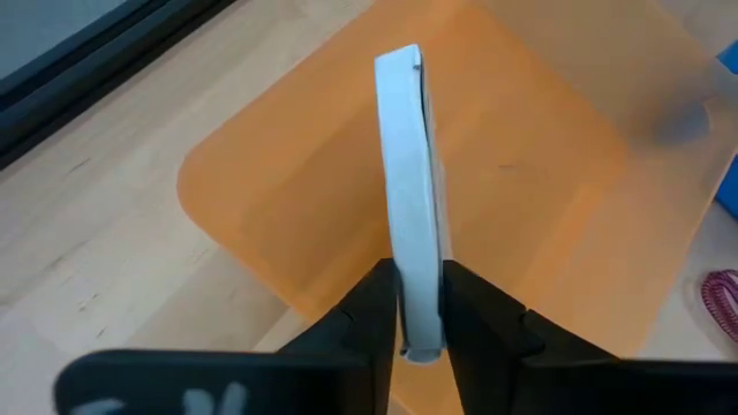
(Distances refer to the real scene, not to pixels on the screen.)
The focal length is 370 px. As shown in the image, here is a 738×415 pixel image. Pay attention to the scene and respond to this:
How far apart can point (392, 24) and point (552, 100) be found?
0.420 ft

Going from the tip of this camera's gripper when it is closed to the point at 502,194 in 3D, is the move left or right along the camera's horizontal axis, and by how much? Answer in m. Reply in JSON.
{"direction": "right", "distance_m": 0.073}

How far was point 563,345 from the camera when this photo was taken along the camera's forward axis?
0.060 metres

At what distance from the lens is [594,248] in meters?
0.246

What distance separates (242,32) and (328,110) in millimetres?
69

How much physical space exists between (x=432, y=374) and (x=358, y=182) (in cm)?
11.4

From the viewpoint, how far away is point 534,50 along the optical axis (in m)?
0.267

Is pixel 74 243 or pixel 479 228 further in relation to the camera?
pixel 479 228

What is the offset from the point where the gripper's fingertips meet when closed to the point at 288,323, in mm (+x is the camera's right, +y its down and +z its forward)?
(-53, 39, 83)

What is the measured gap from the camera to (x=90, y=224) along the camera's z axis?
0.180m

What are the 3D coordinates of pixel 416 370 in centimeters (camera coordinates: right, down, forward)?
(2.4, 8.6, 20.1)

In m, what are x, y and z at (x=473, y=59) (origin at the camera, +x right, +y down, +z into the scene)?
(0.070, -0.106, 0.259)

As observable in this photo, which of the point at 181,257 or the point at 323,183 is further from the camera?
the point at 323,183

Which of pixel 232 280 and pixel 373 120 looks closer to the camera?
pixel 232 280

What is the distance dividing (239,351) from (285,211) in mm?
74

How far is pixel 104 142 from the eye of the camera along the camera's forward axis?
189 mm

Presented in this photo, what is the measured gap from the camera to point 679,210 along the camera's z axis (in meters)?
0.203

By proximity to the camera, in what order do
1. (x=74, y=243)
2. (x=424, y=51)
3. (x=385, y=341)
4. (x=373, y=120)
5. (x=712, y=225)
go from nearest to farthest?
1. (x=385, y=341)
2. (x=74, y=243)
3. (x=373, y=120)
4. (x=424, y=51)
5. (x=712, y=225)

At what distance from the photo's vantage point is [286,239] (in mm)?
200

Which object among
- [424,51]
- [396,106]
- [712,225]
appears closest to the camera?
[396,106]

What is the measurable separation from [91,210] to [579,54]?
30.5 centimetres

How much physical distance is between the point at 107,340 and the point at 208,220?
0.230 ft

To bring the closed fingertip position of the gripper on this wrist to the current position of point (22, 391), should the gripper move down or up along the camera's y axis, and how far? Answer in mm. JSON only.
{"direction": "down", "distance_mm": 58}

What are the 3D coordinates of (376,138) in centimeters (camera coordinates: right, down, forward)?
(0.2, -4.4, 22.6)

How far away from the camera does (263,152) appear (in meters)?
0.205

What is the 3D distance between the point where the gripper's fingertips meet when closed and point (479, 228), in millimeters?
134

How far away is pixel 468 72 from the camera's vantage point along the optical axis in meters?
0.256
